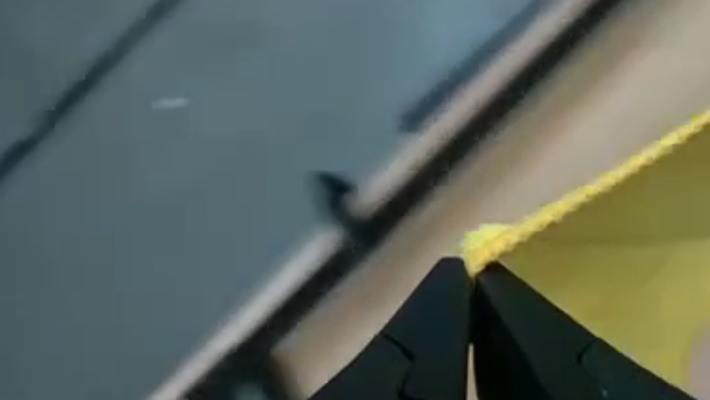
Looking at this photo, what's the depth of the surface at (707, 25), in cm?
Close to 42 cm.
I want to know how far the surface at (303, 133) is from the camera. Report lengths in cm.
The depth is 156 cm.
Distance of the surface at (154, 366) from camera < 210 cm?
yep
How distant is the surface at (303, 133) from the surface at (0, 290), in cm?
They're about 96 cm apart.
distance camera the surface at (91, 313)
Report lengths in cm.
Looks like 167 cm.
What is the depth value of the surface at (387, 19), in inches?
I'd estimate 61 in.
